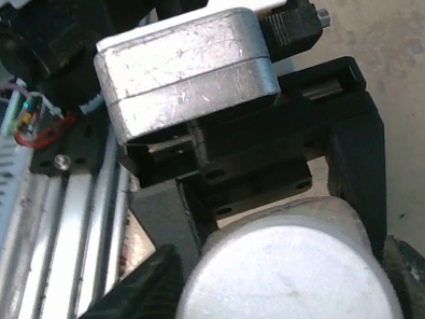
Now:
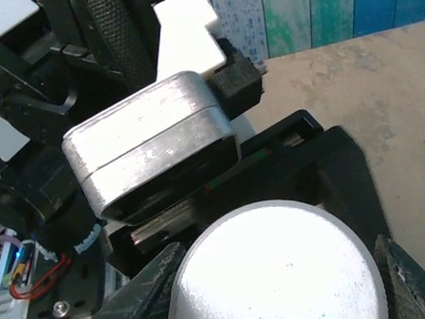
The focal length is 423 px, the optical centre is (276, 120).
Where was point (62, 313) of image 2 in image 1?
[63, 166]
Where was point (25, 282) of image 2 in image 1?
[30, 132]
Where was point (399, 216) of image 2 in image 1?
[410, 133]
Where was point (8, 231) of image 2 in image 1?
[17, 80]
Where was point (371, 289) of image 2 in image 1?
moved
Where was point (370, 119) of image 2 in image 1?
[402, 29]
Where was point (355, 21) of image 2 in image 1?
out of view
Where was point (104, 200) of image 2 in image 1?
moved
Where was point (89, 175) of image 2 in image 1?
moved
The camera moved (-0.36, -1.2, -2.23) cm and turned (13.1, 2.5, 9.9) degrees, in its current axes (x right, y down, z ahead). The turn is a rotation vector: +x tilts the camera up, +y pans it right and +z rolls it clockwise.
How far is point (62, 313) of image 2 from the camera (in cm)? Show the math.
In image 1: (63, 166)
Lens distortion: small
Corrected for the turn = (63, 166) rotated by (-13.1, -2.5, -9.9) degrees = (45, 312)
Disparity in x = 45 − 62 = -17 px
Pixels from centre = 45 − 276 = -231 px
Depth = (focal length × move right − pixels from centre × move ahead) / disparity = (423 × (-0.36) − (-231) × (-2.23)) / (-17) = (-152.28 − 515.13) / (-17) = -667.41 / (-17) = 39.3 cm
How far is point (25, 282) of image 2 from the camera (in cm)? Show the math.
In image 1: (30, 132)
Lens distortion: small
Corrected for the turn = (30, 132) rotated by (-13.1, -2.5, -9.9) degrees = (7, 280)
Disparity in x = 7 − 25 = -18 px
Pixels from centre = 7 − 276 = -269 px
Depth = (focal length × move right − pixels from centre × move ahead) / disparity = (423 × (-0.36) − (-269) × (-2.23)) / (-18) = (-152.28 − 599.87) / (-18) = -752.15 / (-18) = 41.8 cm
